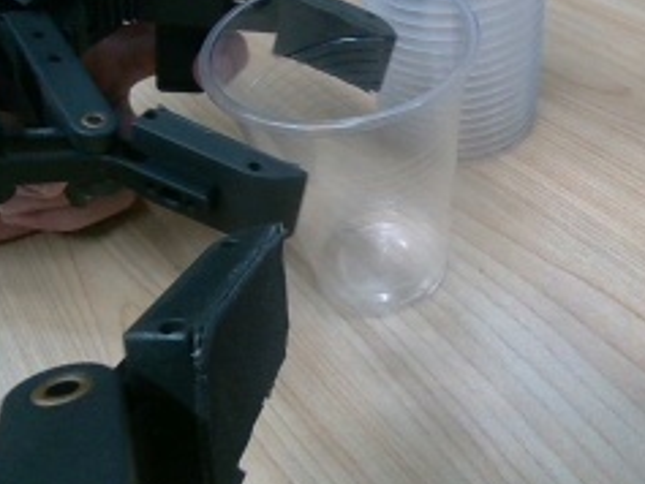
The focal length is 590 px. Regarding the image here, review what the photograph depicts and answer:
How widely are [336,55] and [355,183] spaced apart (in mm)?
57

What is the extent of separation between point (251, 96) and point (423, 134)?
0.185 feet

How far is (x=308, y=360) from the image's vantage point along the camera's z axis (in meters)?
0.20

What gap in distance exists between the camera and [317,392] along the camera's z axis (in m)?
0.19

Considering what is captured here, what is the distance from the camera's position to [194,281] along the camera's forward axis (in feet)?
0.28

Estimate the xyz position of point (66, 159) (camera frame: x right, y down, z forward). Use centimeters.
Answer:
(-5.7, -1.9, 14.4)

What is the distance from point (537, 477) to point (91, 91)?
15.4 centimetres

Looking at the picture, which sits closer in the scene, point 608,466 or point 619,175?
point 608,466

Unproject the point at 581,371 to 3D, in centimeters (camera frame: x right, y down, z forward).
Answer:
(8.1, 4.1, 17.7)

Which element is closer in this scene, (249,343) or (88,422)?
(88,422)

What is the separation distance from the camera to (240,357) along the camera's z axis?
8.3 centimetres

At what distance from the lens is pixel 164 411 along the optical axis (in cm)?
7.4

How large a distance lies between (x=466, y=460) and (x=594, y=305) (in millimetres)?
69

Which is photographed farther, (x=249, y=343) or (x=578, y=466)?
(x=578, y=466)

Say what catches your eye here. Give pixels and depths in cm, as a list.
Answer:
- cup (366, 169): 15.2 cm

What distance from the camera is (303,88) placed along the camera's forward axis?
0.19m

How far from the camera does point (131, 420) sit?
0.239 ft

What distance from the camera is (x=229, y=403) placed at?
8.0 cm
